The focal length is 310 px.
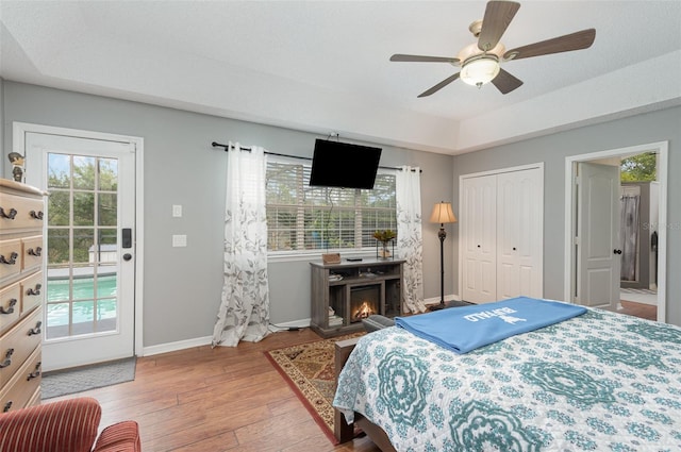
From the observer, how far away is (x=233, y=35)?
2471 mm

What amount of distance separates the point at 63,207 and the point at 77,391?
1.56 m

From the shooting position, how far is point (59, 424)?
42.0 inches

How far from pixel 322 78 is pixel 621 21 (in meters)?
2.44

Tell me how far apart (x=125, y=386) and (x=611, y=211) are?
18.7 ft

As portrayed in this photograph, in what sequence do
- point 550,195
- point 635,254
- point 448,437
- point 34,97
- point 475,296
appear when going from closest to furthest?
point 448,437 → point 34,97 → point 550,195 → point 475,296 → point 635,254

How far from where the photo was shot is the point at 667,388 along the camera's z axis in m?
1.15

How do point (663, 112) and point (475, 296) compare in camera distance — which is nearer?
point (663, 112)

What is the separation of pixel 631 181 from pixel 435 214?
4.33 meters

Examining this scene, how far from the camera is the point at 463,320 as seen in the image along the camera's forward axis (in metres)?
1.83

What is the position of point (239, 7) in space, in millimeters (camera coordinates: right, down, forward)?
(-705, -1528, 2148)

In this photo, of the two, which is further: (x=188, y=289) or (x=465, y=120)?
(x=465, y=120)

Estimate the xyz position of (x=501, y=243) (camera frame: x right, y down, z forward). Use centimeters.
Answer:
(235, 25, 446)

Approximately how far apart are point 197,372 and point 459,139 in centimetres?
451

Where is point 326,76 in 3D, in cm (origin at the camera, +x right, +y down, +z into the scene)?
(-15, -154, 314)

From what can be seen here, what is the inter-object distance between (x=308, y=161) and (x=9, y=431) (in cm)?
336

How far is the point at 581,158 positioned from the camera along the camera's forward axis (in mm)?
3645

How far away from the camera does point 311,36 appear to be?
247 cm

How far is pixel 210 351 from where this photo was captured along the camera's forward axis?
3166 mm

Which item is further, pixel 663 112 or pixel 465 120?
pixel 465 120

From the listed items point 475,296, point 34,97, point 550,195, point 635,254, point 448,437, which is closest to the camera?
point 448,437

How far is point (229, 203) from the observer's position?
3.40 meters

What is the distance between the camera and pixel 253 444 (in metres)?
1.84
